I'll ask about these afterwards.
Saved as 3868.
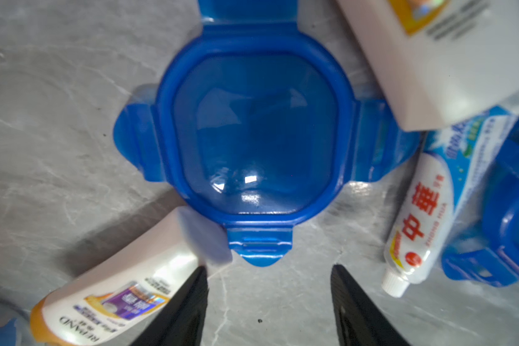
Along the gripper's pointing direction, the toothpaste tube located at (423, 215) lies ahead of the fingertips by 0.3 in.
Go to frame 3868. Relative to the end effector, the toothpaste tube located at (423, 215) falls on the right.
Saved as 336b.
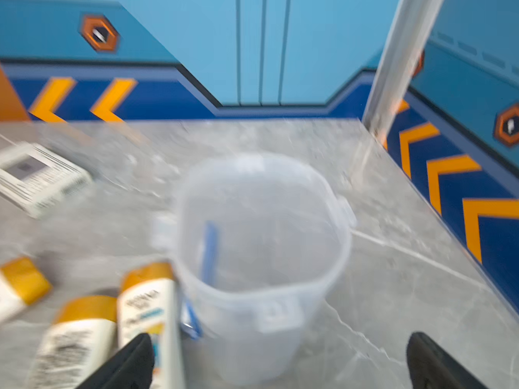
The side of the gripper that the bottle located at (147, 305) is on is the left.
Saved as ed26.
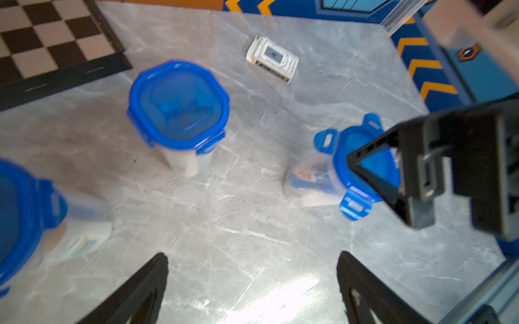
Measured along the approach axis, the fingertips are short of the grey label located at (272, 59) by 14.8 in.
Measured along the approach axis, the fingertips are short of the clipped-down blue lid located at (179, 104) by 4.2 in.
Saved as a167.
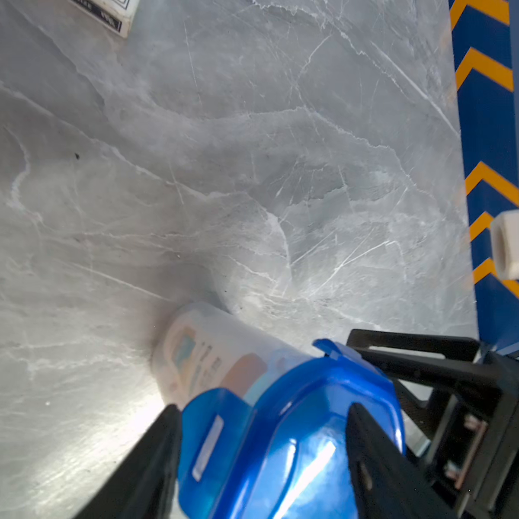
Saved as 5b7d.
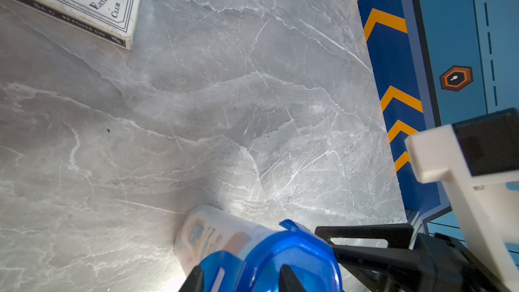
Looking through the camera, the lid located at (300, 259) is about 4.2 in away.
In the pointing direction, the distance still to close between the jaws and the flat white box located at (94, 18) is 5.4 in.
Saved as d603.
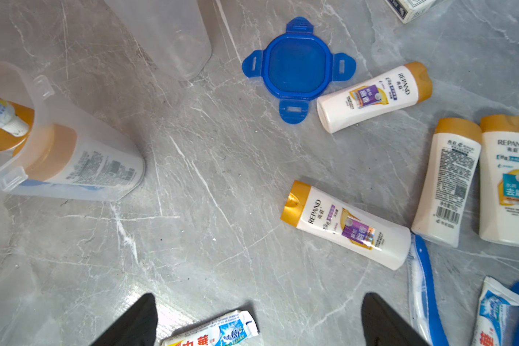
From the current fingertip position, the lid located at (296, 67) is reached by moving 1.7 in to the right, 2.2 in up and 9.9 in forward.
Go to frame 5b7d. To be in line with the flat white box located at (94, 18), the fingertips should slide 5.0 in to the left.
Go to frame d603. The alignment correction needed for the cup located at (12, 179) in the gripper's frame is 6.0 in to the left and 0.5 in up.
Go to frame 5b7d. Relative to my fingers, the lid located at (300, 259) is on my right.
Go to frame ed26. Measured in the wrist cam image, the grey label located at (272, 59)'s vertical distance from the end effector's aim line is 3.6 in up.
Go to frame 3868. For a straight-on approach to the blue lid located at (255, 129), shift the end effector 0.3 in to the left and 2.2 in up.
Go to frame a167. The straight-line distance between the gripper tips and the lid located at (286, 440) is 0.3 in.
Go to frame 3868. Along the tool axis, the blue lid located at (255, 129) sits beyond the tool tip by 1.0 in.
